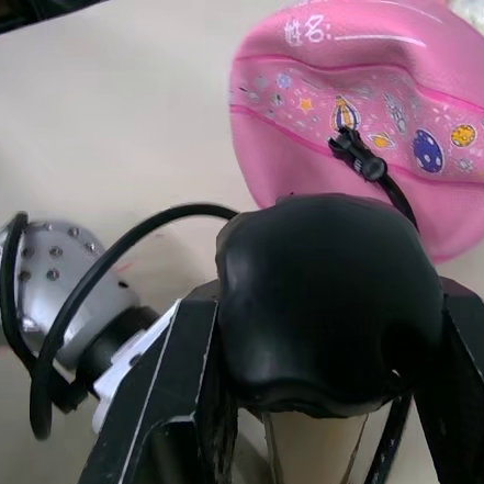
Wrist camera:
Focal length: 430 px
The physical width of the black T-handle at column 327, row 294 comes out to 37 mm.
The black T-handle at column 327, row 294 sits 67 mm from the camera.
